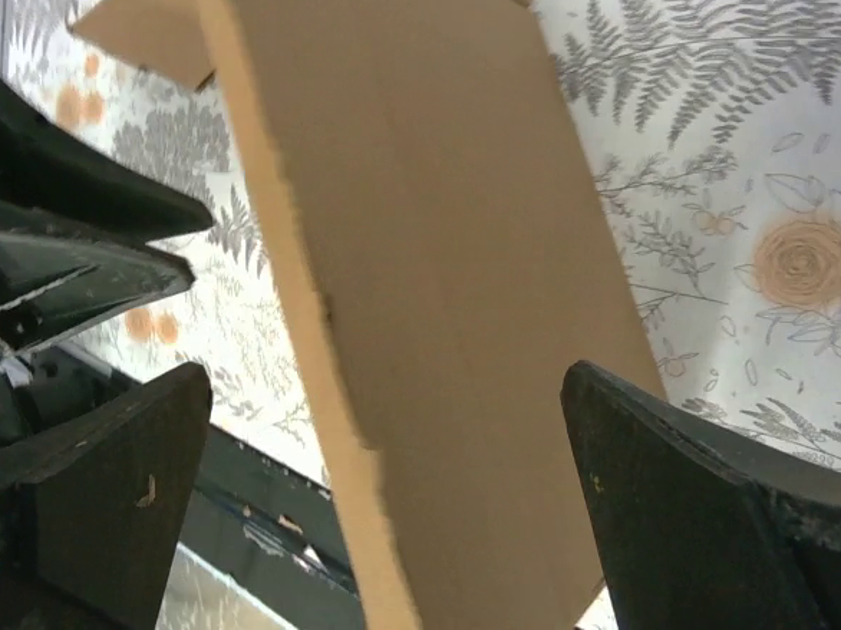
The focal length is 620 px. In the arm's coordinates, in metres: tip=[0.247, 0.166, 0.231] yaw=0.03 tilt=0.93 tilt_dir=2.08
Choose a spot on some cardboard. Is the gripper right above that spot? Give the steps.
Cardboard: at (448, 271)
Where the gripper would land: (385, 368)
Error right in the image ≈ -0.005 m (as if seen from straight overhead; perspective puts the point's pixel right of the landing spot)
Error up in the image ≈ 0.021 m
Image right, in the arm's axes = (cos(yaw), sin(yaw)) = (cos(0.03), sin(0.03)) = (1.000, 0.030)
Image up, in the arm's axes = (-sin(yaw), cos(yaw)) = (-0.030, 1.000)
Move = error right * image right + error up * image up = -0.005 * (1.000, 0.030) + 0.021 * (-0.030, 1.000) = (-0.006, 0.021) m
New position = tip + move = (0.247, 0.166) + (-0.006, 0.021) = (0.241, 0.187) m
Distance to move = sqrt((-0.006)^2 + 0.021^2) = 0.022 m
Lined up (within 0.02 m)? 0.022 >= 0.02, so no
